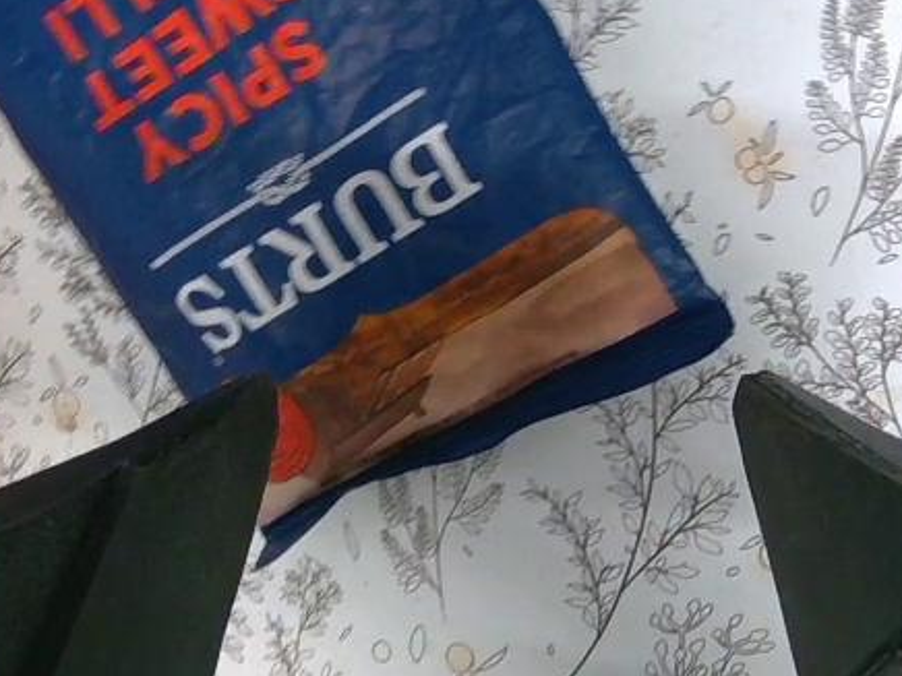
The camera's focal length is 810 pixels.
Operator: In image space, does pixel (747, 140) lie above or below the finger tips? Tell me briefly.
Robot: Pixel (747, 140) appears above the finger tips in the image.
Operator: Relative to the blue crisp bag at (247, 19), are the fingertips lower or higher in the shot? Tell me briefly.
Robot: In the shot, the fingertips appear lower than the blue crisp bag at (247, 19).
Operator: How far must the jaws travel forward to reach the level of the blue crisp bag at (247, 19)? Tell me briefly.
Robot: About 8.3 cm.
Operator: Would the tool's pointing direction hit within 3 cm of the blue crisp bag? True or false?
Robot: false
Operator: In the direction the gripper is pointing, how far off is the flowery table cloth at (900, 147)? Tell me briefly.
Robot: The flowery table cloth: 5.8 cm.
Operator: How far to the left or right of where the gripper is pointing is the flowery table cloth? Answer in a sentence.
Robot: It comes to 8.7 cm to the right.
